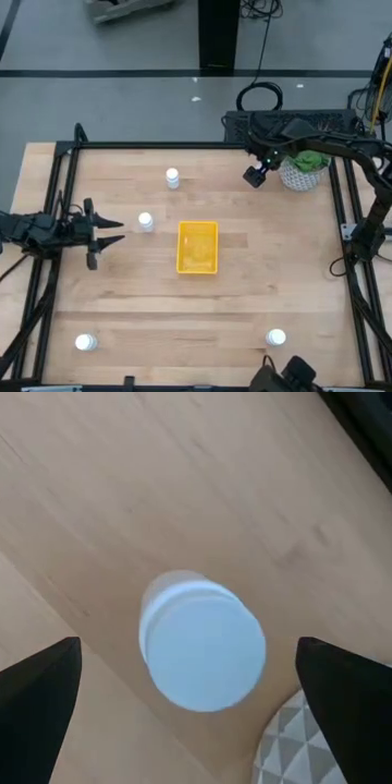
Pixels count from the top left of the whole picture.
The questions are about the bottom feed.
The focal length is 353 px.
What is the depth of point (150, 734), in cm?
18.0
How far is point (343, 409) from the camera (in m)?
0.157
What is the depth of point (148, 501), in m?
0.163
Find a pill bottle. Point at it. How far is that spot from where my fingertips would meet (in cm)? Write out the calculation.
Where the fingertips would meet: at (188, 649), depth ≈ 10.9 cm
Pill bottle: at (201, 642), depth ≈ 9.9 cm
Ahead = object depth − fingertip depth = 9.9 − 10.9 = -1.0 cm
Right of the fingertips ≈ 0.3 cm
Down from the fingertips ≈ -0.4 cm
Straight-line distance = √(ahead² + right² + down²) = √((-1.0)² + 0.3² + (-0.4)²) = 1.1 cm
